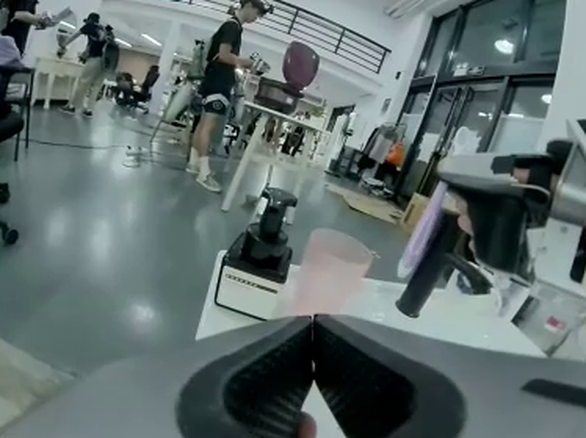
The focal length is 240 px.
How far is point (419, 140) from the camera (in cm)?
422.8
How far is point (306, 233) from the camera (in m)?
1.741
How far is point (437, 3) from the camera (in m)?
3.810
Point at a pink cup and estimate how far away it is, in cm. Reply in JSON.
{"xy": [332, 262], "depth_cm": 24.0}
